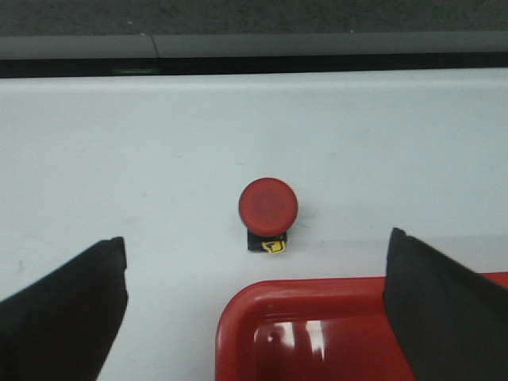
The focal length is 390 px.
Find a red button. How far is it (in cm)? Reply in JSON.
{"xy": [269, 206], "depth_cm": 23.5}
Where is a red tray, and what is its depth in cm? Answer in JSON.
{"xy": [239, 318], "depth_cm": 25.4}
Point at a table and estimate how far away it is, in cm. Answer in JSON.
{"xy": [159, 159], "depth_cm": 32.4}
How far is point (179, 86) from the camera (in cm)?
34.9
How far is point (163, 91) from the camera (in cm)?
34.7
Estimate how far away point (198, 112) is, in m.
0.340
